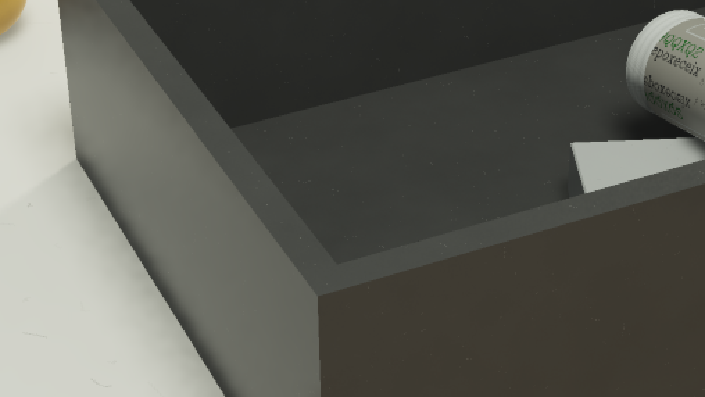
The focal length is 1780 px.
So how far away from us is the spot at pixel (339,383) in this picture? 61.0 centimeters.
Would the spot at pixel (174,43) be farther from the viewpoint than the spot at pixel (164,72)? Yep.
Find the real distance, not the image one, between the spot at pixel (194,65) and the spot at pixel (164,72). 15.8 centimeters.
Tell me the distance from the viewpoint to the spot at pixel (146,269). 80.0 centimeters.
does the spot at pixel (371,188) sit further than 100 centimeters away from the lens Nope.
